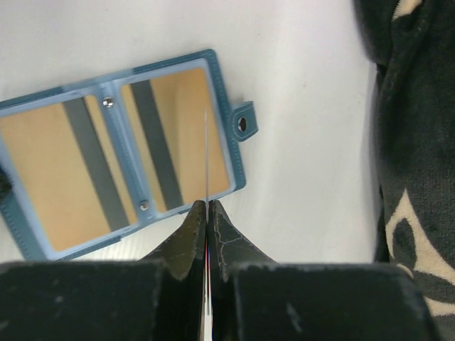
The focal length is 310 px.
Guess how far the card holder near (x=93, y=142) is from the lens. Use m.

Estimated at 0.183 m.

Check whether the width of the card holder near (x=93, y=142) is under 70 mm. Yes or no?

No.

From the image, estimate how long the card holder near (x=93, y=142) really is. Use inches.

6.4 in or so.

